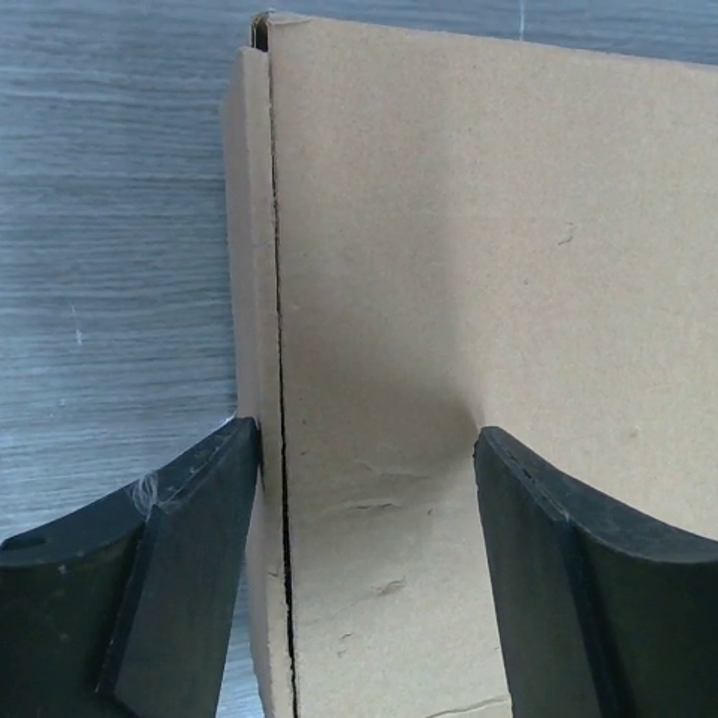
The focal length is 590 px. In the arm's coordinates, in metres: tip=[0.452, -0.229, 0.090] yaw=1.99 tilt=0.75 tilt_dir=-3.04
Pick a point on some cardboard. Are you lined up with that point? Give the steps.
Cardboard: pixel (581, 250)
Spot straight below the gripper: (361, 428)
Offset right in the image: about 0.058 m
Offset up in the image: about 0.045 m
Image right, in the arm's axes = (cos(yaw), sin(yaw)) = (cos(1.99), sin(1.99)) = (-0.407, 0.913)
Image up, in the arm's axes = (-sin(yaw), cos(yaw)) = (-0.913, -0.407)
Move = offset right * image right + offset up * image up = 0.058 * (-0.407, 0.913) + 0.045 * (-0.913, -0.407) = (-0.065, 0.035) m
New position = tip + move = (0.452, -0.229) + (-0.065, 0.035) = (0.387, -0.194) m
Distance to move = sqrt((-0.065)^2 + 0.035^2) = 0.074 m
Lined up (within 0.02 m)? 0.074 >= 0.02, so no
